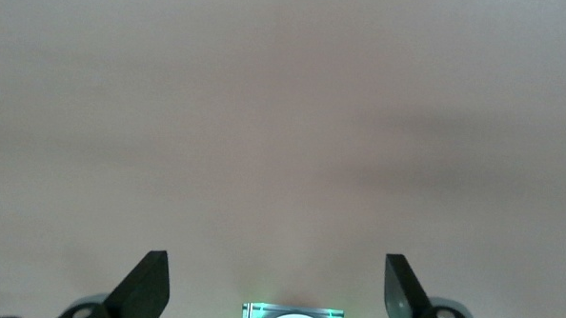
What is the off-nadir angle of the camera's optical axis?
~23°

